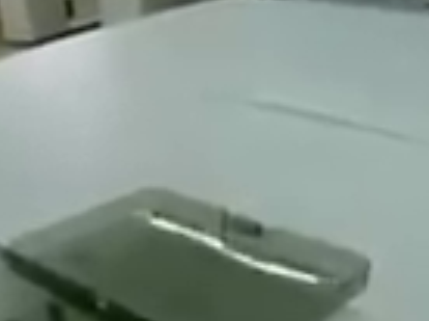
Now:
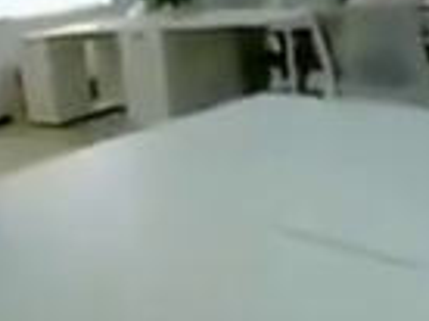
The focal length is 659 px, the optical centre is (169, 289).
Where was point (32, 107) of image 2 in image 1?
[7, 26]
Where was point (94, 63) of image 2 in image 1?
out of view
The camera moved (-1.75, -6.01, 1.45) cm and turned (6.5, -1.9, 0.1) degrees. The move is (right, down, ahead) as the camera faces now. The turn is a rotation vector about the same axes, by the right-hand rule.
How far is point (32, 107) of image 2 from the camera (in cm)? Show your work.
In image 1: (7, 26)
Lens distortion: too large to triangulate
Depth ≈ 497.5 cm
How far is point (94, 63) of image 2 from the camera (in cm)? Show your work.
In image 1: out of view, so can't triangulate
Depth ≈ 488.8 cm
